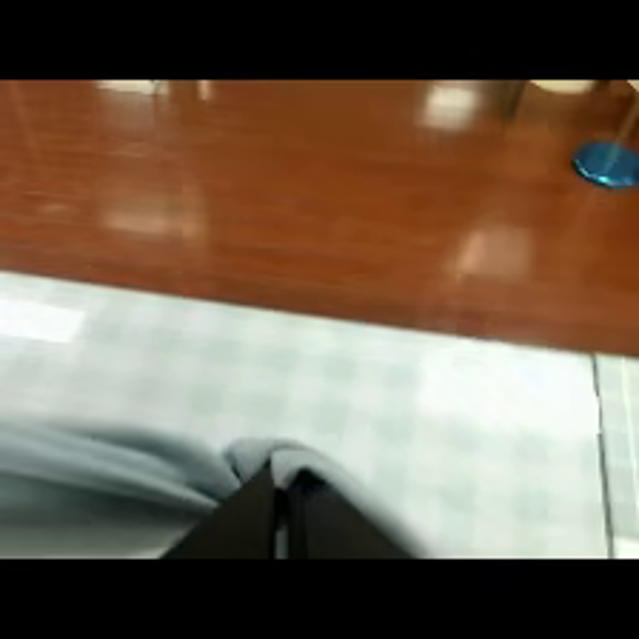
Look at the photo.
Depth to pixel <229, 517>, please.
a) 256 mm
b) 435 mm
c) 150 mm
c
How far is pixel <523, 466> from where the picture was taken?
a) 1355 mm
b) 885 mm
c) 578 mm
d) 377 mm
c
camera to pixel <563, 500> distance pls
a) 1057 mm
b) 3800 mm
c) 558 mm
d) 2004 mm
c
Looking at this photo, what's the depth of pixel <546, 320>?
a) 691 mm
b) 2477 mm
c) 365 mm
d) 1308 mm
a
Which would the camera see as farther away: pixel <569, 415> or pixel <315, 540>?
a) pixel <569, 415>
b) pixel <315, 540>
a
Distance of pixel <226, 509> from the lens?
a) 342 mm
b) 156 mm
b
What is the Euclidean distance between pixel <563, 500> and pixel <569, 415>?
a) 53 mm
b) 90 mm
b
